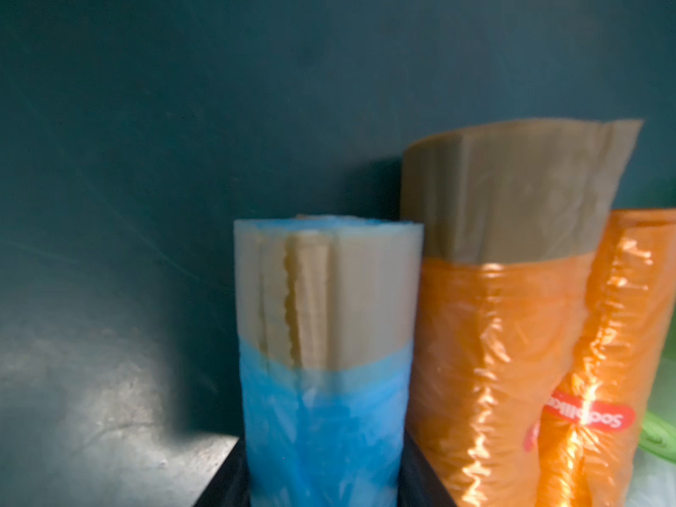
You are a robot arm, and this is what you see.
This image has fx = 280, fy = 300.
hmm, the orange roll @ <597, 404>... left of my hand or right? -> right
